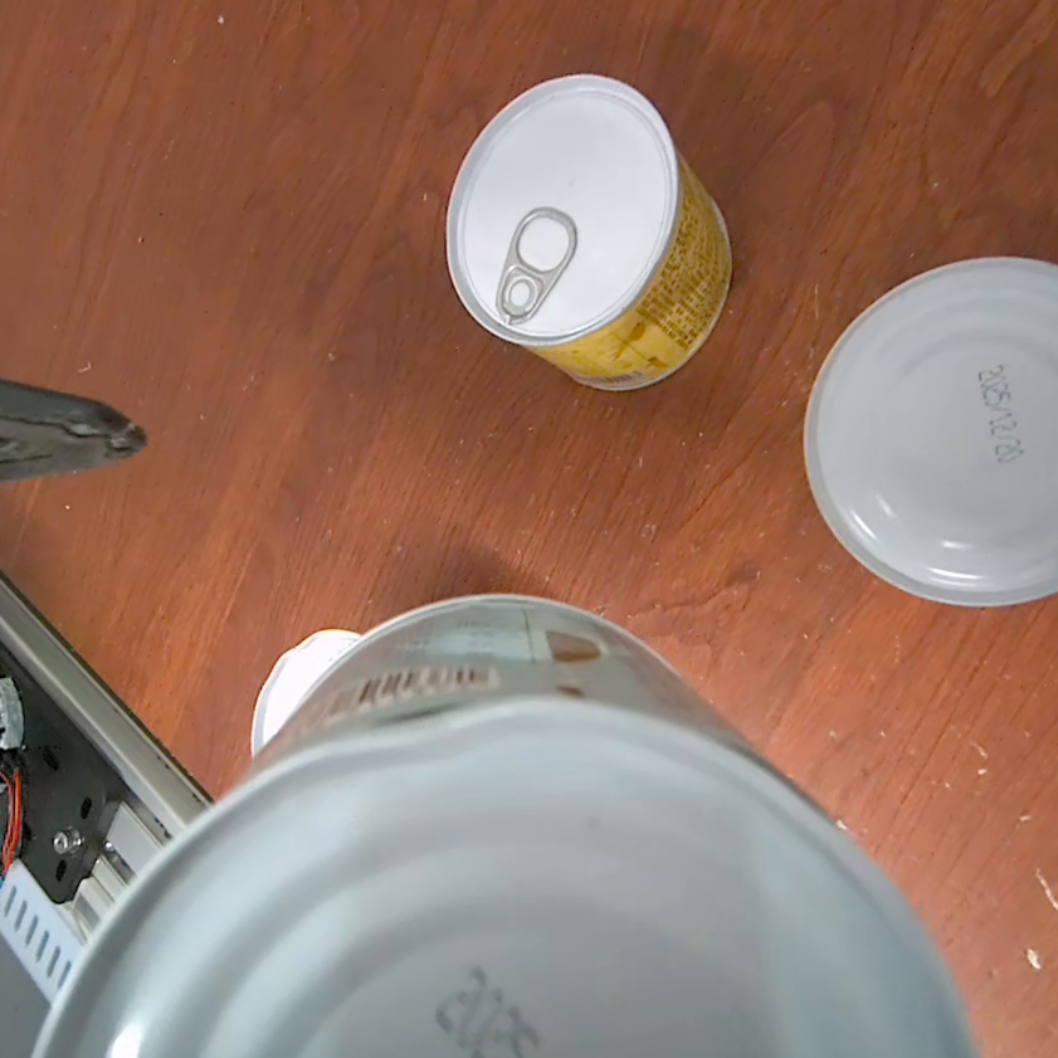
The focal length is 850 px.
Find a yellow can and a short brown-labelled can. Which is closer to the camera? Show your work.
Yellow can: pixel (591, 235), depth ≈ 24.8 cm
Short brown-labelled can: pixel (988, 430), depth ≈ 19.5 cm
Compare the depths: 19.5 < 24.8
Closer: short brown-labelled can
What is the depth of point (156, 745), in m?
0.422
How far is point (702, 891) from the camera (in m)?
0.064
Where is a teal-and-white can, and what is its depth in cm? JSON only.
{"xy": [497, 1007], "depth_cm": 6.5}
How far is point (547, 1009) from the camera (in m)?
0.064
